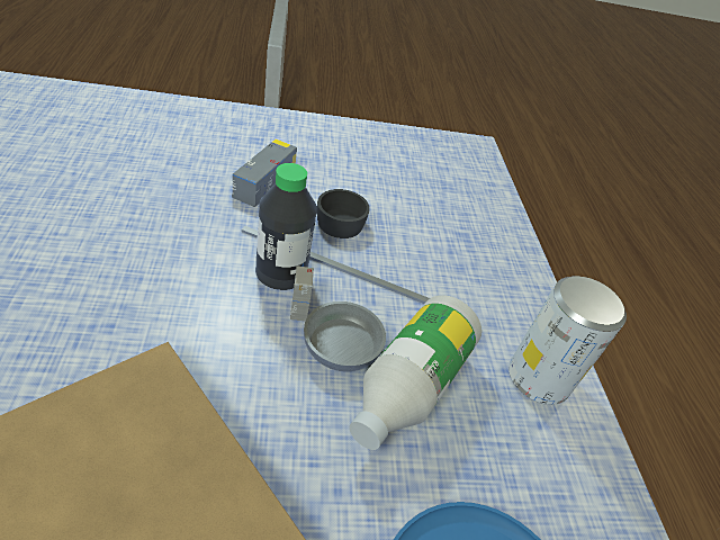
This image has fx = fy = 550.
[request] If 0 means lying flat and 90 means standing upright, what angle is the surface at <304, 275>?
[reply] roughly 0°
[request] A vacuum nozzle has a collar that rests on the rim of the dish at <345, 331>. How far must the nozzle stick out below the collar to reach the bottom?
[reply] roughly 1.8 cm
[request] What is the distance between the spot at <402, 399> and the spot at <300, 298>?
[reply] roughly 15.3 cm
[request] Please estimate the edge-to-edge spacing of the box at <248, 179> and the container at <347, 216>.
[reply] roughly 7.1 cm
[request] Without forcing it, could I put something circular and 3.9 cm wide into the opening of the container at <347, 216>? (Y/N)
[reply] Y
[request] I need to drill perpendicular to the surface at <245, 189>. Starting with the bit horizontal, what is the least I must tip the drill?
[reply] roughly 0°
